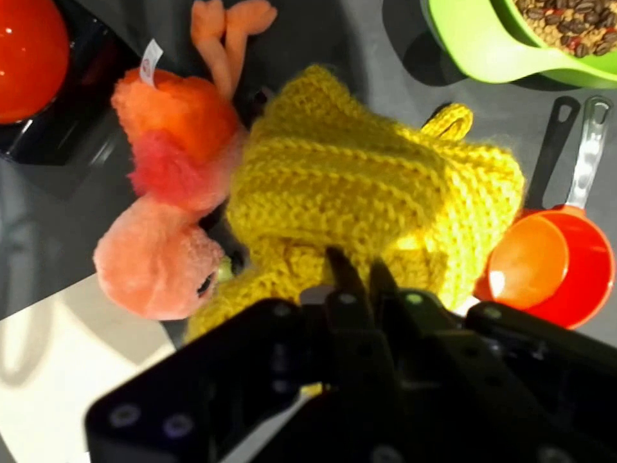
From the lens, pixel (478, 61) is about 298 millimetres away.
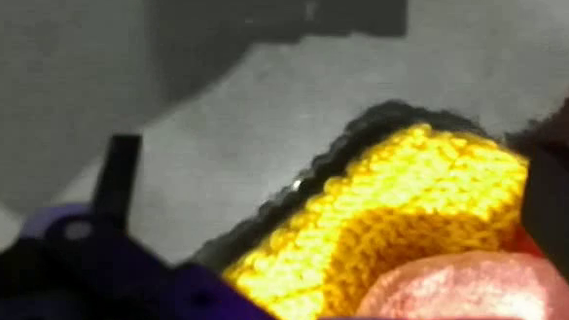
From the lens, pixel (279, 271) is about 274 millimetres away.
